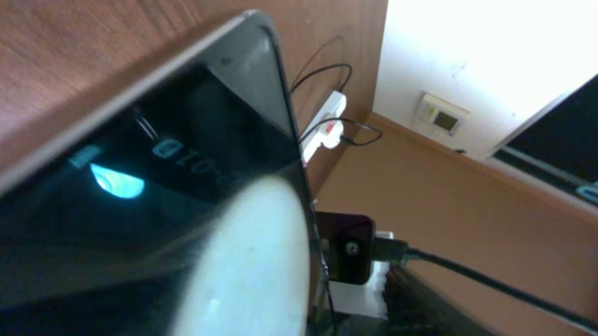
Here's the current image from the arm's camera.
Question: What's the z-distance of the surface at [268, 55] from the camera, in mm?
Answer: Around 363mm.

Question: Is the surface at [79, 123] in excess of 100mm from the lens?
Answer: Yes.

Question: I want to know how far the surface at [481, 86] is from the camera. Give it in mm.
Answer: Around 658mm.

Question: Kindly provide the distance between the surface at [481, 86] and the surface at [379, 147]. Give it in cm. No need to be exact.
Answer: Around 39cm.

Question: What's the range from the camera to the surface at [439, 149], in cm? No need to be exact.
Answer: Around 97cm.

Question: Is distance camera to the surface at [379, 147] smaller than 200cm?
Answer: Yes.

